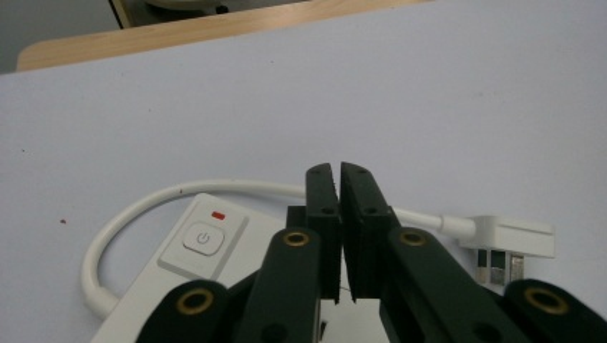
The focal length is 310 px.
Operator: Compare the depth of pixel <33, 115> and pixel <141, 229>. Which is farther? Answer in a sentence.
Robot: Pixel <33, 115> lies farther out.
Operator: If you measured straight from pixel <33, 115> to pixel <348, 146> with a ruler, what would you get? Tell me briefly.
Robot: roughly 23.7 centimeters
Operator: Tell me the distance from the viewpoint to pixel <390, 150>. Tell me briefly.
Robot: Roughly 22.7 centimeters from the viewpoint.
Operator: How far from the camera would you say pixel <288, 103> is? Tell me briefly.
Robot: 25.4 centimeters from the camera.
